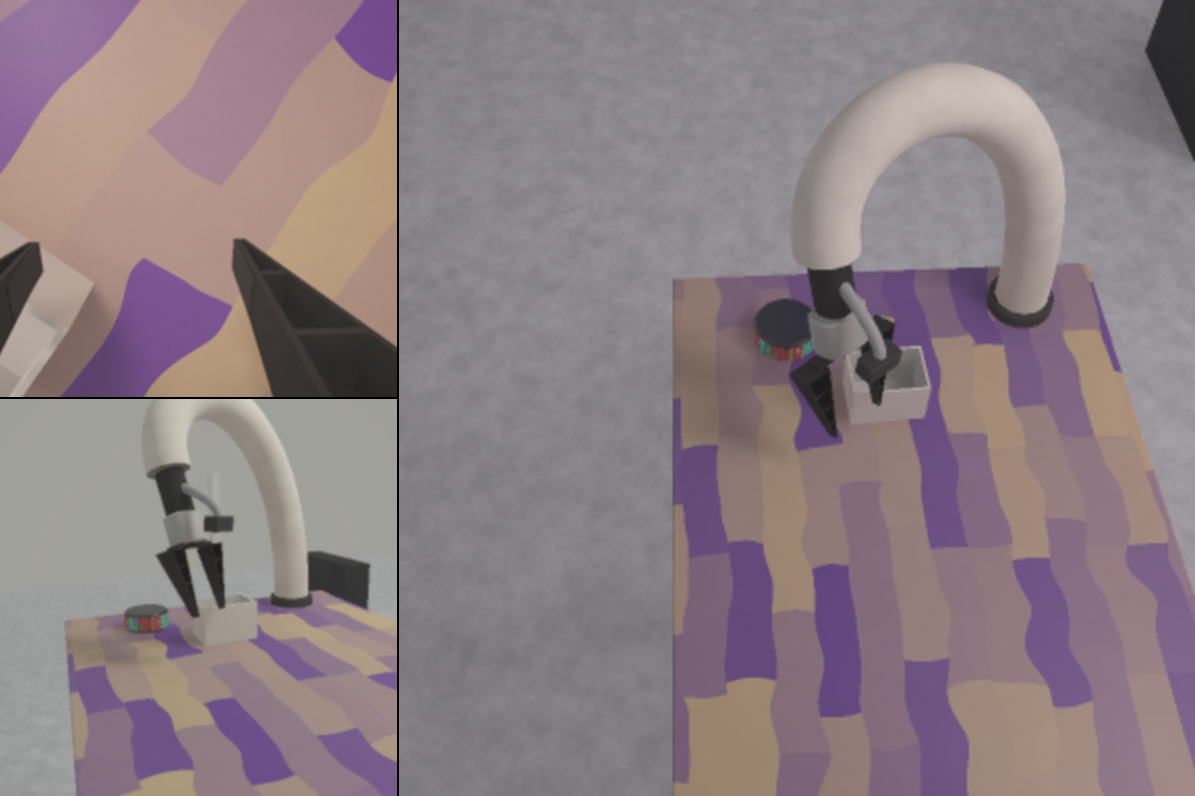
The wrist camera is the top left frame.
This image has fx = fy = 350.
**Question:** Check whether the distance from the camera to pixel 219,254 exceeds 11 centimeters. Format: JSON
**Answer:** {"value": true}

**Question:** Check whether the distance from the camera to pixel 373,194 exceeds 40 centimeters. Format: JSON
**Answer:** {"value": false}

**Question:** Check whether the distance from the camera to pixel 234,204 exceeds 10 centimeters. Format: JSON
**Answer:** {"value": true}

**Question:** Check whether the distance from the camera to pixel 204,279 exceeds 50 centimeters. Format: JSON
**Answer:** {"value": false}

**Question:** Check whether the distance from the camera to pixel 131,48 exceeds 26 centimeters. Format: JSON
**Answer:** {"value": false}

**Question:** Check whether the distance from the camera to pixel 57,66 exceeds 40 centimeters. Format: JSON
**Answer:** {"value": false}

